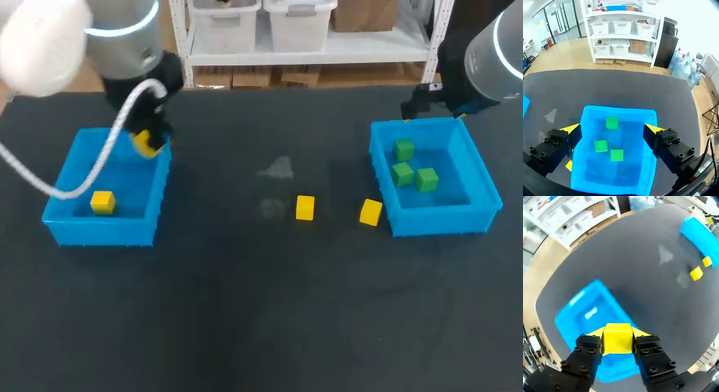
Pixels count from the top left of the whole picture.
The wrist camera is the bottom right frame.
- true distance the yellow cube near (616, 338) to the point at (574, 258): 30.6 centimeters
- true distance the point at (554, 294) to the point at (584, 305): 16.7 centimeters
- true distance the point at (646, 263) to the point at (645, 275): 3.9 centimeters
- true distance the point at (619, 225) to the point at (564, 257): 135.3 centimeters
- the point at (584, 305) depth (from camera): 22.0 centimeters
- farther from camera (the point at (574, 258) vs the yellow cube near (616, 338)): The point at (574, 258)
